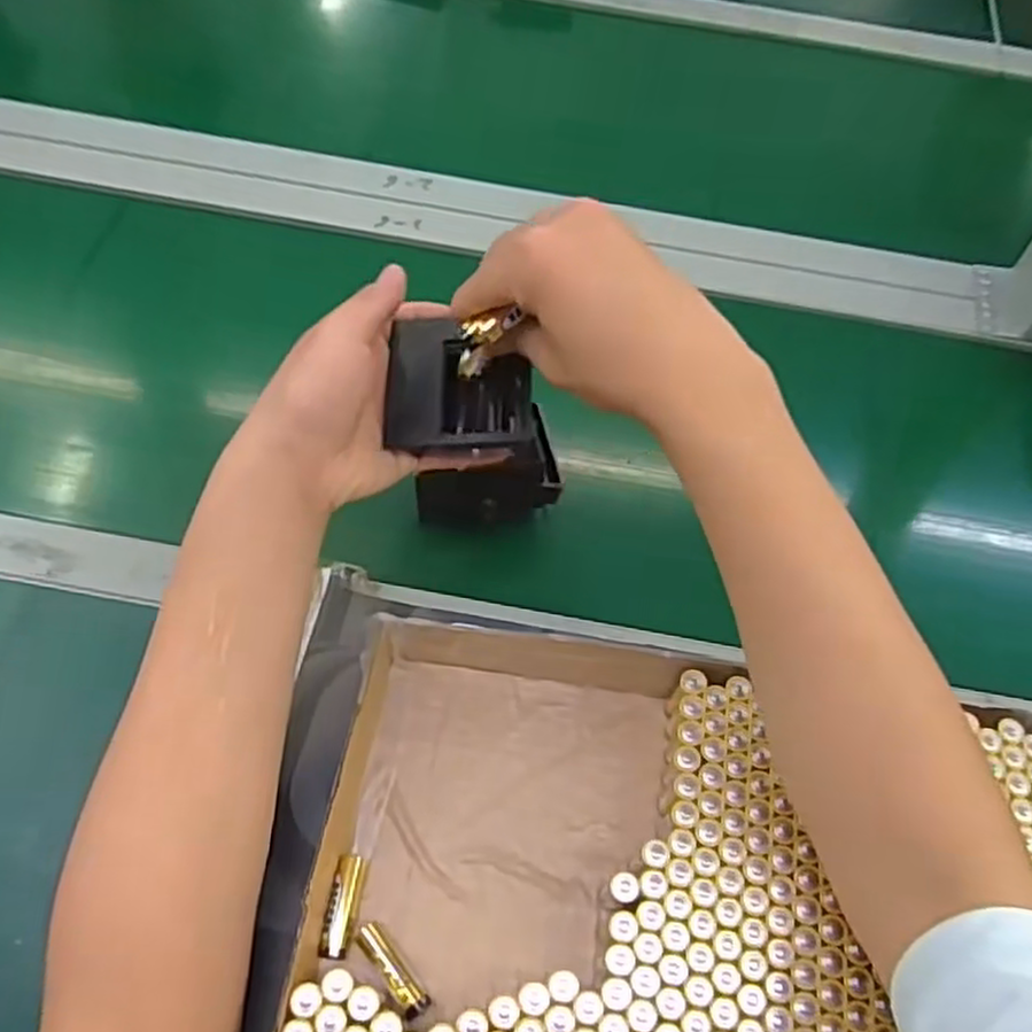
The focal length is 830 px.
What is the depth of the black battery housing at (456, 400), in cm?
45.2
